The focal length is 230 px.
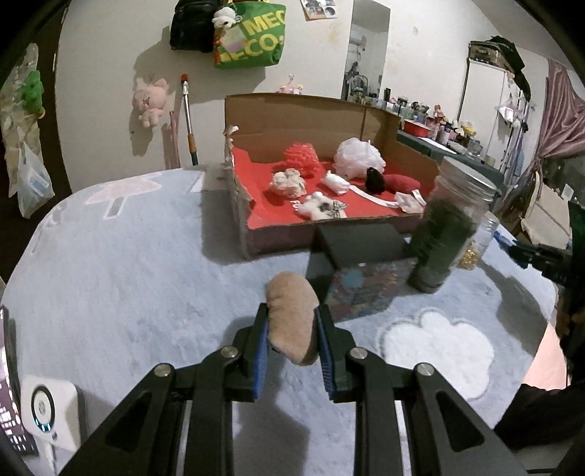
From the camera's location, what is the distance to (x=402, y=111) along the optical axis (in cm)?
105.3

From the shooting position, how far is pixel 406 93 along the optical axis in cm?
117.2

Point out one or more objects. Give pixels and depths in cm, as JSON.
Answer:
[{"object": "tan pouch", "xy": [292, 316], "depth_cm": 10.1}, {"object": "tabletop", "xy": [128, 286], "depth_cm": 16.7}, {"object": "cardboard box", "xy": [311, 117], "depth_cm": 37.0}]

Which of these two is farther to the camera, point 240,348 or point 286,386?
point 286,386

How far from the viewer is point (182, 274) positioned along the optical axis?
7.37 inches

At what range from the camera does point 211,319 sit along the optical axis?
0.16 meters

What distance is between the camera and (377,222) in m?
0.22

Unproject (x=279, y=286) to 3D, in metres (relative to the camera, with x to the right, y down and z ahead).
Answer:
(-0.007, 0.017, 0.116)

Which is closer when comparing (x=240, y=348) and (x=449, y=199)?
(x=240, y=348)

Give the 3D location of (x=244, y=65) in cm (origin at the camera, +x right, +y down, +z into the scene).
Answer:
(-22.6, -88.4, 75.7)

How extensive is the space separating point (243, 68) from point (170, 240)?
3.435 feet

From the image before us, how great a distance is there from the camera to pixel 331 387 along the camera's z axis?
6.8cm

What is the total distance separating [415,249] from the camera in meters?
0.19

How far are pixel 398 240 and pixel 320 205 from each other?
13.8cm

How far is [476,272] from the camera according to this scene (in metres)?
0.23

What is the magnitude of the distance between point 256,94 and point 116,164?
1157 mm

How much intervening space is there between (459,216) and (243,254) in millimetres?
200

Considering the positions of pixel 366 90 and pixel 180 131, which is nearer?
pixel 180 131
